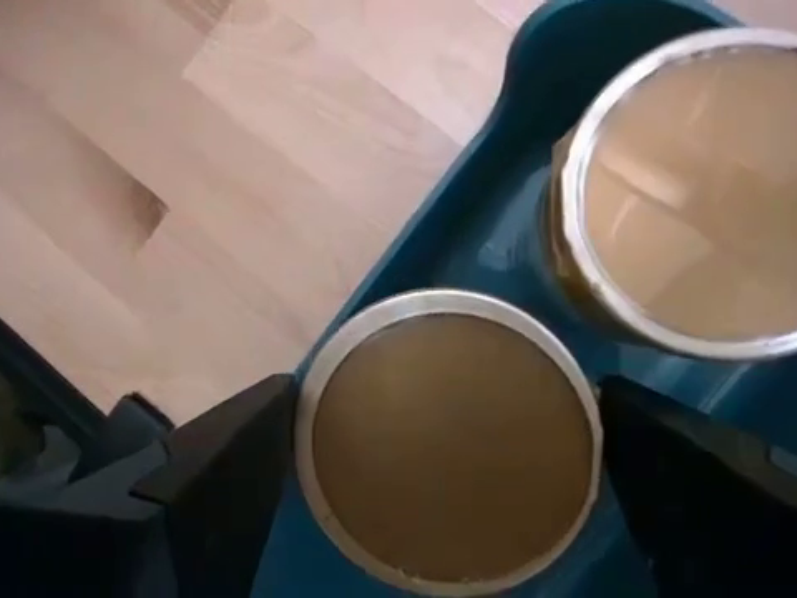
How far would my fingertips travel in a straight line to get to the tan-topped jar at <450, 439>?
13 millimetres.
